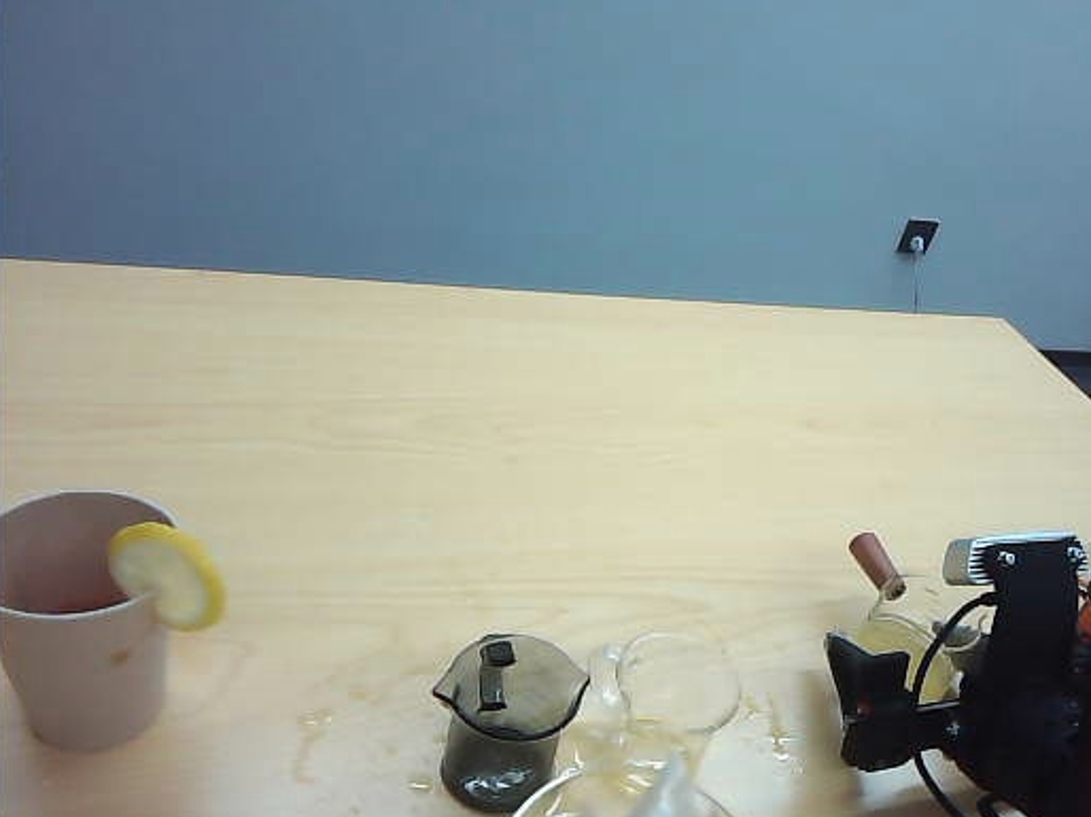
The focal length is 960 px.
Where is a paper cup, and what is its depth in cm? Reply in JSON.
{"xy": [79, 648], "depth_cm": 36.8}
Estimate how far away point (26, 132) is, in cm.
152.2
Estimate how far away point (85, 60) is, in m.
1.489
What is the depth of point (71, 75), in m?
1.495
